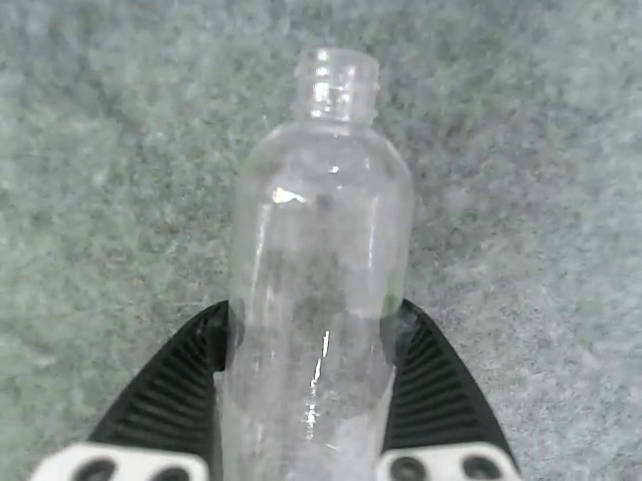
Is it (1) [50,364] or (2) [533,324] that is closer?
(1) [50,364]

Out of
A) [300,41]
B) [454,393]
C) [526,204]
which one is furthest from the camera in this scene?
[526,204]

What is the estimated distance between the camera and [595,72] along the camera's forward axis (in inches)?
5.73

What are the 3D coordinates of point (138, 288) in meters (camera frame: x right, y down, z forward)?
(-0.060, 0.015, 0.141)

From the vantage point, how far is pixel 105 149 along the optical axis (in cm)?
13.0

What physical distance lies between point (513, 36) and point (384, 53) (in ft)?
0.13

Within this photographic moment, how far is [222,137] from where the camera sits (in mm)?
134

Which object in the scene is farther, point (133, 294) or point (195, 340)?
point (133, 294)

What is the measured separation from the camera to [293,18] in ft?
0.42

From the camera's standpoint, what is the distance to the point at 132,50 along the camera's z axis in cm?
12.6

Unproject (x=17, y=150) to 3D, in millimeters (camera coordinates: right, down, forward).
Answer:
(-88, -26, 127)

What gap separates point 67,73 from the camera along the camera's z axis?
0.12 meters

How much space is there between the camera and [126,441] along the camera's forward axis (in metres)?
0.08

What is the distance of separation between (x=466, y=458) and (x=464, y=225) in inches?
3.46

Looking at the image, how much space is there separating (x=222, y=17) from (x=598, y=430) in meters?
0.20

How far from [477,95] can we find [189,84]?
0.286 feet

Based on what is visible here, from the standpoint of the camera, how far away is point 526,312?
16.1 cm
